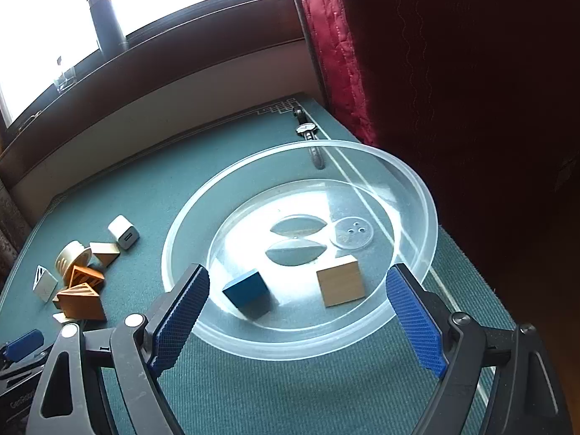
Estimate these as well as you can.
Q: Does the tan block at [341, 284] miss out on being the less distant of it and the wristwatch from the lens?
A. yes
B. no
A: B.
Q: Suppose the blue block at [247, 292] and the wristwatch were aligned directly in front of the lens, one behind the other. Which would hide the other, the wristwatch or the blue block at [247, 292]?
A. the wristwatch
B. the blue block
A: B.
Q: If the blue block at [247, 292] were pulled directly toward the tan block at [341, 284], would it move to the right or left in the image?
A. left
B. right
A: B.
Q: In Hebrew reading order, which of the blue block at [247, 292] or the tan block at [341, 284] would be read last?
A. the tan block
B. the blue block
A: B.
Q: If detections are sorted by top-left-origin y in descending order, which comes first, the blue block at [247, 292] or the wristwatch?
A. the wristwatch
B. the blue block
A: B.
